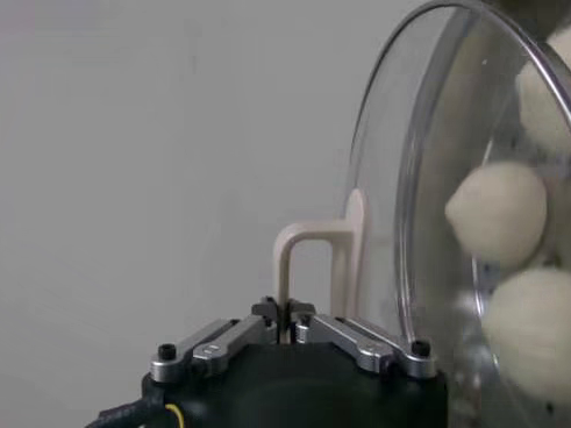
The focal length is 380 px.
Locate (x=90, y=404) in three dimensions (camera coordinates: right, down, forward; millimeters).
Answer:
(-290, 282, 543)

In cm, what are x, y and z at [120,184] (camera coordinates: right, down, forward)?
(-22.7, -4.1, 51.1)

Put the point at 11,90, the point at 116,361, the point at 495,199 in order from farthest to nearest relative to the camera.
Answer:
the point at 116,361
the point at 11,90
the point at 495,199

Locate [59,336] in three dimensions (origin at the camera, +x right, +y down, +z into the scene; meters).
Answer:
(-0.330, 0.179, 0.533)

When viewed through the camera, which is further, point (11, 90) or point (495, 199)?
point (11, 90)

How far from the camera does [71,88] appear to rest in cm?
49.3

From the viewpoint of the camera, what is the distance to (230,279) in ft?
1.771

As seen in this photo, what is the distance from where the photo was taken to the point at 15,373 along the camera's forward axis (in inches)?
21.18

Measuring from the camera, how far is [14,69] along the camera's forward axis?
1.591 feet

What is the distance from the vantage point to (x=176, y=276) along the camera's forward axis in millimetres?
534

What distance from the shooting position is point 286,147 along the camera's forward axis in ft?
1.710

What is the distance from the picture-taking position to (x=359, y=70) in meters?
0.515

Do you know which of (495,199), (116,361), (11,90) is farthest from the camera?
(116,361)

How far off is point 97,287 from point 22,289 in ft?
0.356

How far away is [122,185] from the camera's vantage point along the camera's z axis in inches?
20.15

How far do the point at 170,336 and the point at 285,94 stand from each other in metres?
0.378

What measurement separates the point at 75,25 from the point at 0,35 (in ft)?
0.329

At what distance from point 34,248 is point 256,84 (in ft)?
1.263

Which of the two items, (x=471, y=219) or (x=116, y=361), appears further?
(x=116, y=361)

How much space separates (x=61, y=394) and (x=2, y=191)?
312mm

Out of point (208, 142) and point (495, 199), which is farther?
point (208, 142)

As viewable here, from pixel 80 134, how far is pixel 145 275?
0.212 meters

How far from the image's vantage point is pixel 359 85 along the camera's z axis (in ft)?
1.696
